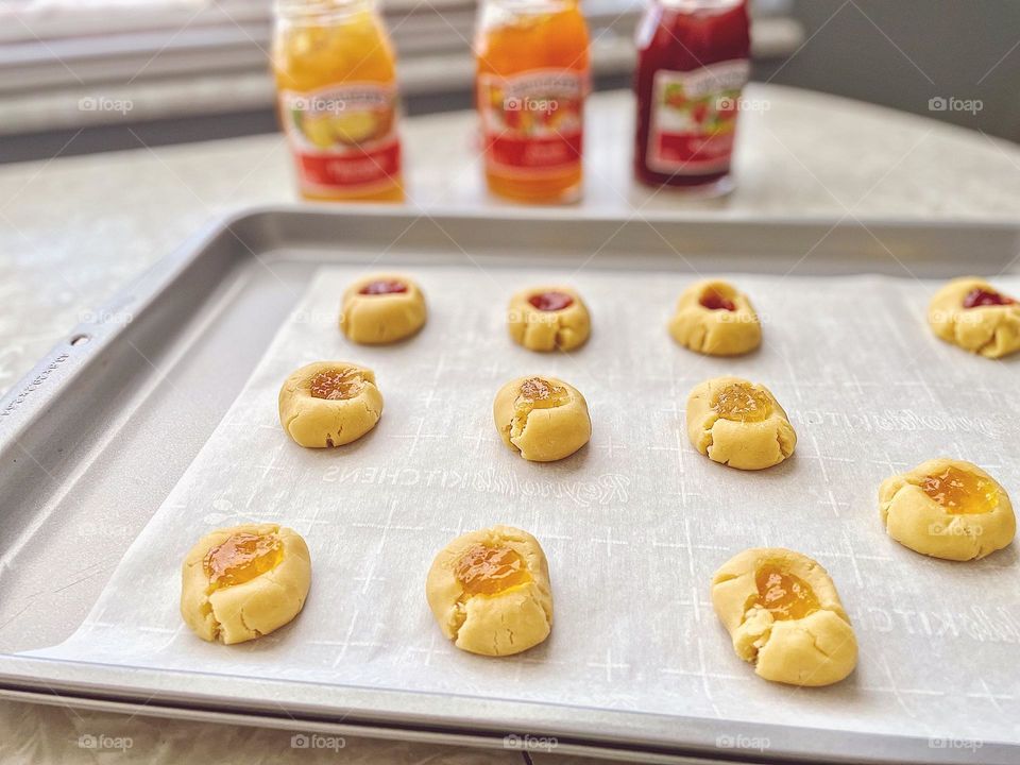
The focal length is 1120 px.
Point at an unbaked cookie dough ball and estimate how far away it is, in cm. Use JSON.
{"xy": [784, 616], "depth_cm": 36.4}
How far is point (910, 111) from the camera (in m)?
0.691
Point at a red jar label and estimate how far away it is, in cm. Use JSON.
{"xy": [343, 137], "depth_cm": 53.0}
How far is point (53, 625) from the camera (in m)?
0.369
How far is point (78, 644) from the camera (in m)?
0.363
